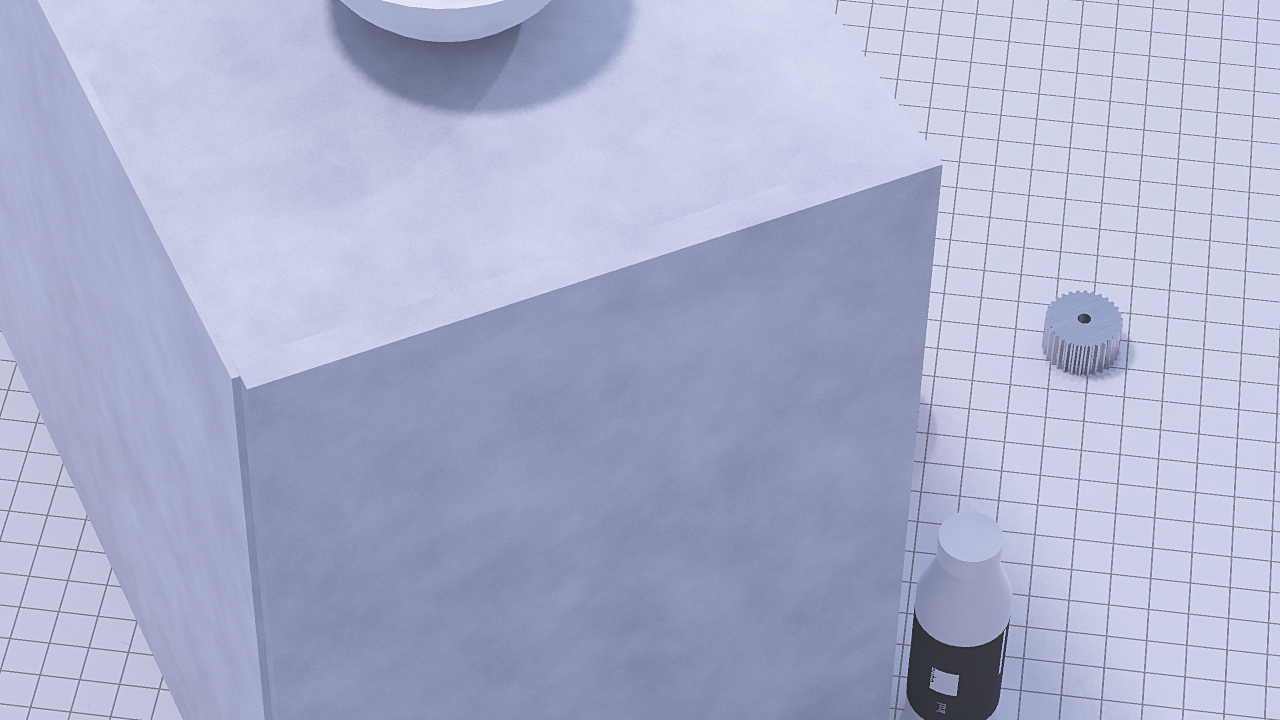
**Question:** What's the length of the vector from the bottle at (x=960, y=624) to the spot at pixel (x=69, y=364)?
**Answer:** Roughly 0.44 m in a straight line.

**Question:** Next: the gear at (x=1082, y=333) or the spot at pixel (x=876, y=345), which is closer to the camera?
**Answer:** The spot at pixel (x=876, y=345) is nearer the lens.

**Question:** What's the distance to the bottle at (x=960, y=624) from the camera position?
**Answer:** Its depth is about 1.85 m.

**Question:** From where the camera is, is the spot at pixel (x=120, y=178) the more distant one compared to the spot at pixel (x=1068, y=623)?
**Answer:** No.

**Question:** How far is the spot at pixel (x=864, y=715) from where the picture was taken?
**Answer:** Approximately 1.90 m.

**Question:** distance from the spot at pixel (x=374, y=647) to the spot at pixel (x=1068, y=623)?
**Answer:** The distance is about 0.42 m.

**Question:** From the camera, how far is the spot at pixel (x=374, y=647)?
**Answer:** Approximately 1.70 m.

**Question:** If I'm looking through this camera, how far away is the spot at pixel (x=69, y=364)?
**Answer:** The depth is 1.92 m.

